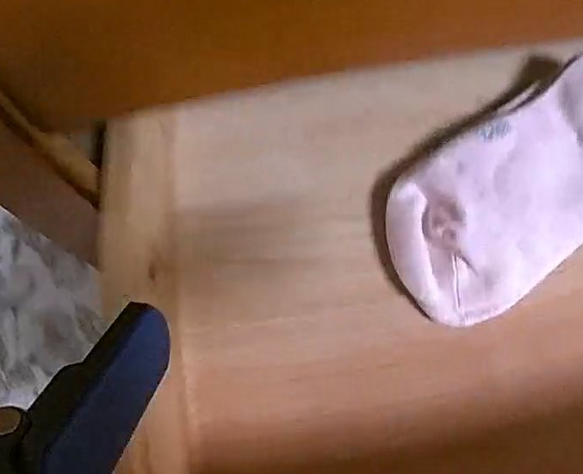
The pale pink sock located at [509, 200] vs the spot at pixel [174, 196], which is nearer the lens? Closer: the pale pink sock located at [509, 200]
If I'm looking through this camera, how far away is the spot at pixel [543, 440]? 21.5 cm or so.
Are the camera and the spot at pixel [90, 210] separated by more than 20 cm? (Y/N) Y
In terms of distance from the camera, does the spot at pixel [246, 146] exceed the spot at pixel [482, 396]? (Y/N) Y
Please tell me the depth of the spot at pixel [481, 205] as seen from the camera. About 23.8 cm from the camera.
